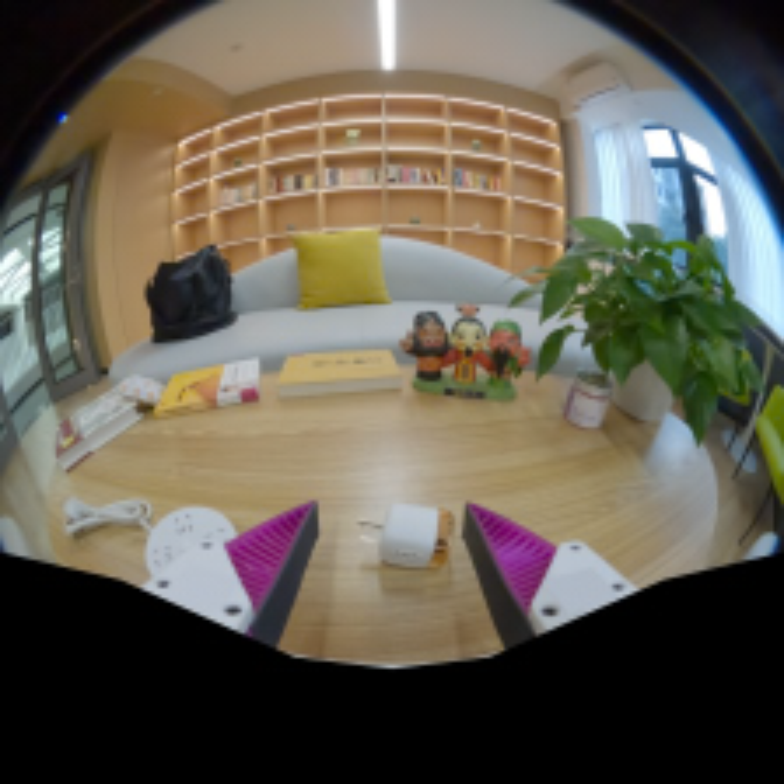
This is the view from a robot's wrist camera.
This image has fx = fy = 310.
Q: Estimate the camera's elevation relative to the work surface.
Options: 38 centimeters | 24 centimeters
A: 24 centimeters
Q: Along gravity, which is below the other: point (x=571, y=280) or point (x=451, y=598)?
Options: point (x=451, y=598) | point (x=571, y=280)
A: point (x=451, y=598)
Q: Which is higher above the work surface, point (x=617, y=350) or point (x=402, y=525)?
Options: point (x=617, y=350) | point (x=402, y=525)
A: point (x=617, y=350)
